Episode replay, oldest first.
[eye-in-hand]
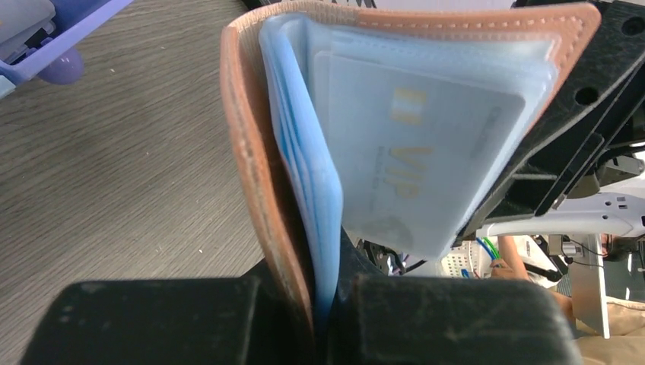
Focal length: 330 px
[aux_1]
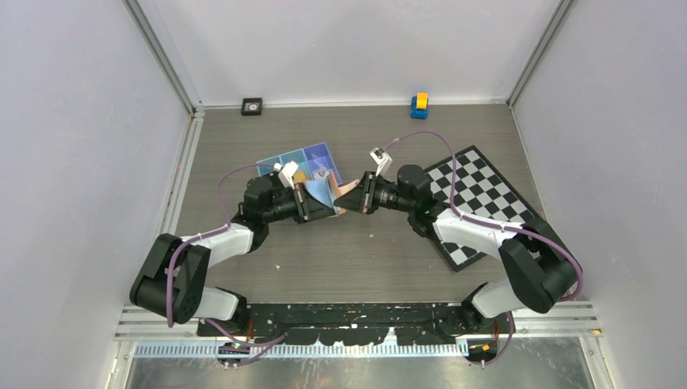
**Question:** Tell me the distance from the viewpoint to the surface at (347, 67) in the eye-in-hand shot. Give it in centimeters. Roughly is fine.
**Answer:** 9 cm

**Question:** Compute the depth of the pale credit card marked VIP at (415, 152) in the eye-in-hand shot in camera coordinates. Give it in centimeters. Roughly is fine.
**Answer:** 10 cm

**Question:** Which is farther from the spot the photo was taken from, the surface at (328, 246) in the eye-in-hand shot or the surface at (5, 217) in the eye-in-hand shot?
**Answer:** The surface at (5, 217) in the eye-in-hand shot

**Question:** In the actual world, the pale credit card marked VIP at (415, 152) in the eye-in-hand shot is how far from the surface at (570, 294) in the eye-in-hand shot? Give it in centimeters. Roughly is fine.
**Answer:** 121 cm

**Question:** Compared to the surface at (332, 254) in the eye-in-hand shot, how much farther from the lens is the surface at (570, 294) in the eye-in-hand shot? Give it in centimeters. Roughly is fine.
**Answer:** 92 cm

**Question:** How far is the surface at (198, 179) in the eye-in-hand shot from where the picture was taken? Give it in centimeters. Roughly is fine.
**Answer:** 24 cm

